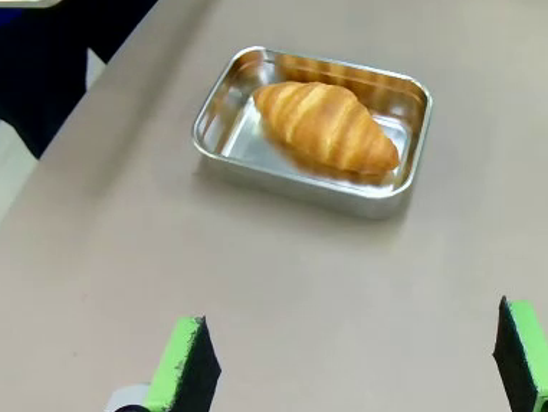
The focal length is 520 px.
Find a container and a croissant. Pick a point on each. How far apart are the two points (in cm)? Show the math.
Container: pixel (399, 97), depth ≈ 46.8 cm
Croissant: pixel (320, 118), depth ≈ 43.6 cm
Offset across the image ≈ 7.4 cm
Depth offset = 46.8 - 43.6 = 3.2 cm
Total distance = sqrt(offset across the image^2 + depth offset^2) = sqrt(7.4^2 + 3.2^2) = 8.1 cm
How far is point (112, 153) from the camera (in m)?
0.469
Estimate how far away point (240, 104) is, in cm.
48.5
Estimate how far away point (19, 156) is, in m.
1.545
